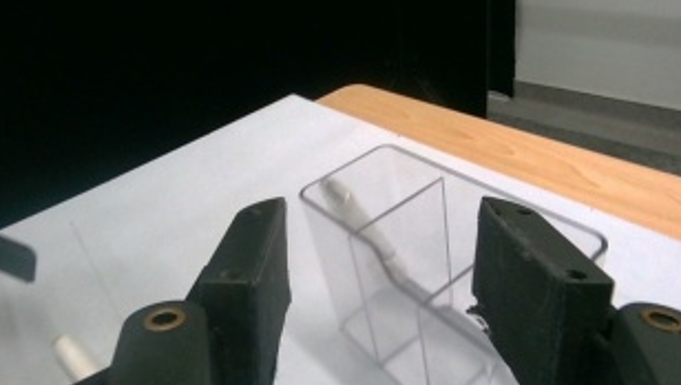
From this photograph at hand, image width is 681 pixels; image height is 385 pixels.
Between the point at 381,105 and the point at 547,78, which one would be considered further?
the point at 547,78

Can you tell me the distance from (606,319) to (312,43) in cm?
140.9

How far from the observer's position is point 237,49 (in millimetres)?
1270

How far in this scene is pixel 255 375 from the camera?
0.248 ft

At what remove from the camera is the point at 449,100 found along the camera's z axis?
147.4cm

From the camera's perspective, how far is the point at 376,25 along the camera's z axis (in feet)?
4.907

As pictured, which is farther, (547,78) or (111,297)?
(547,78)

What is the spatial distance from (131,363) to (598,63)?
1.770 metres

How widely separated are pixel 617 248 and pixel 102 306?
0.359 metres

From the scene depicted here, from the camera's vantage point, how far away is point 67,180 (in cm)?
111.0

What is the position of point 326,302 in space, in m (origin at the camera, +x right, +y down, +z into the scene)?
(-0.009, 0.072, 0.314)

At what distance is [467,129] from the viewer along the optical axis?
0.506 meters

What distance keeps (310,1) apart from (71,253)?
1.114 meters

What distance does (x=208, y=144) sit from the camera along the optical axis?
1.790ft

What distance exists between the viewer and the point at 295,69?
4.573 feet

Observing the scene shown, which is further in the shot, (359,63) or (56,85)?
(359,63)

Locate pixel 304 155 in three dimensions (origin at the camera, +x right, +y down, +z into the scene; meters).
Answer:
(-0.037, -0.036, 0.485)
